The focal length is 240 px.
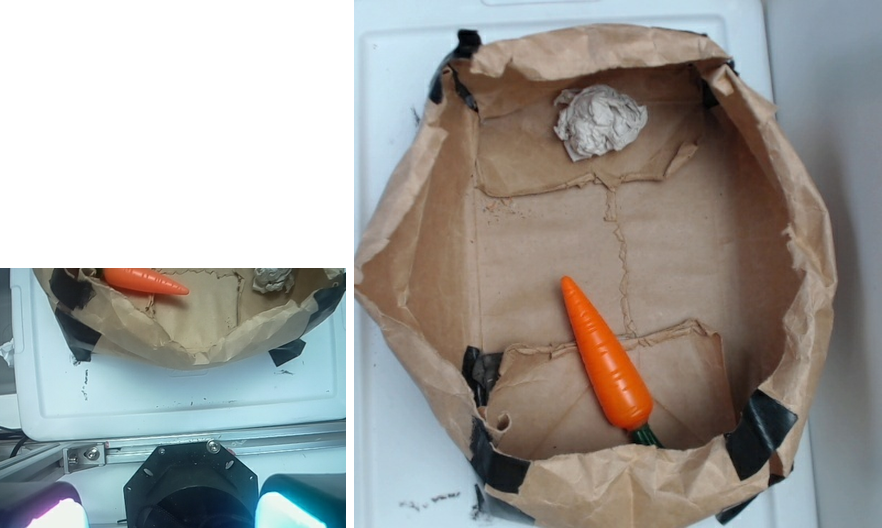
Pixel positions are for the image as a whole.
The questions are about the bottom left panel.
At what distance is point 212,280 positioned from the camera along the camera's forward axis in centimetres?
27.9

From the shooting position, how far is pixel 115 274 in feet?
0.83

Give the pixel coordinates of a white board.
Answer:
[196, 392]

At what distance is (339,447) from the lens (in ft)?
0.95

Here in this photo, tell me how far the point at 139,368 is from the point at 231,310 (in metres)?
0.13

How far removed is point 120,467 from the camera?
28.7 centimetres

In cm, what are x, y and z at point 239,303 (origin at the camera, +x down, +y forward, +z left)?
(-10.8, 27.5, -7.7)

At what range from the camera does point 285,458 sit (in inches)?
11.31

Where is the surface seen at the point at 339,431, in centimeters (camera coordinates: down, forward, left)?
(4.0, 28.8, -20.8)

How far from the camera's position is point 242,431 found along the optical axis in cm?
28.3

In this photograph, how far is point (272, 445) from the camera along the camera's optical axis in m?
0.29

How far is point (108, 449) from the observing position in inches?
10.89

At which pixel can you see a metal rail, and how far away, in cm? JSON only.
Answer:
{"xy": [245, 441], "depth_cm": 28.4}

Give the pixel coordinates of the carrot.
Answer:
(144,277)
